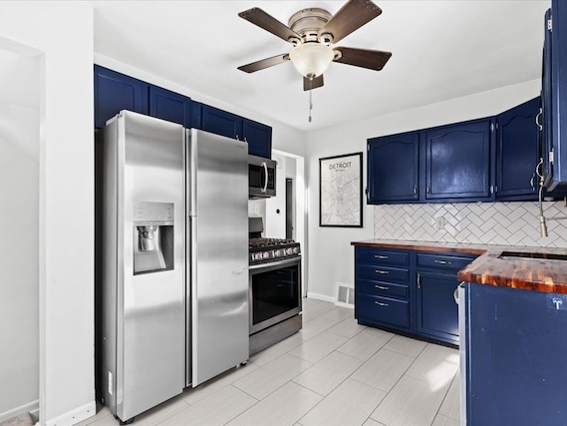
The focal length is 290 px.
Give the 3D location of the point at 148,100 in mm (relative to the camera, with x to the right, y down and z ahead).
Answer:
(-1125, -946, 2501)

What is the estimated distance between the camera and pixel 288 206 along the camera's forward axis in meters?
5.73

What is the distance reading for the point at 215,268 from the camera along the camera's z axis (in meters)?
2.27

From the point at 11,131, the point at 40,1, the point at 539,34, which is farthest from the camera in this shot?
the point at 11,131

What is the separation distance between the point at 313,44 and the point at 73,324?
2232 mm

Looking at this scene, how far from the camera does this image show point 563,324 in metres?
1.18

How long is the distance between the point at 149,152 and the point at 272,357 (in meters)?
2.03

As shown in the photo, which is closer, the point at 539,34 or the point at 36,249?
the point at 539,34

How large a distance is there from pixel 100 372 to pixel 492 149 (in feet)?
12.4

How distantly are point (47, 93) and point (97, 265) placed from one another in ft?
3.71

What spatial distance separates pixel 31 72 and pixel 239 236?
6.49 feet

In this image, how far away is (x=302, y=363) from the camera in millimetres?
2558

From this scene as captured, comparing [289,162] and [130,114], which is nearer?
[130,114]

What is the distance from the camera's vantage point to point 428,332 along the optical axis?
2.89 meters

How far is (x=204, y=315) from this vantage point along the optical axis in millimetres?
2191

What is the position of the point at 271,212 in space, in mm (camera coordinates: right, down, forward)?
(-187, -17, 4803)

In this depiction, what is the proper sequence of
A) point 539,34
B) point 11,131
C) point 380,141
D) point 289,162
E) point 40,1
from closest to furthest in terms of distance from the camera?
point 40,1 < point 539,34 < point 11,131 < point 380,141 < point 289,162

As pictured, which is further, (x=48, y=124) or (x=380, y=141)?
(x=380, y=141)

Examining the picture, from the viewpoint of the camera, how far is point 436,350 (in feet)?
9.03

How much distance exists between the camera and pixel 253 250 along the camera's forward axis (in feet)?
8.75

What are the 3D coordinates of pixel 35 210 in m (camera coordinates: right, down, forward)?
(-2.23, -0.03, 2.72)

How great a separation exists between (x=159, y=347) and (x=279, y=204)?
3308mm

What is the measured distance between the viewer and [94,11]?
196 cm
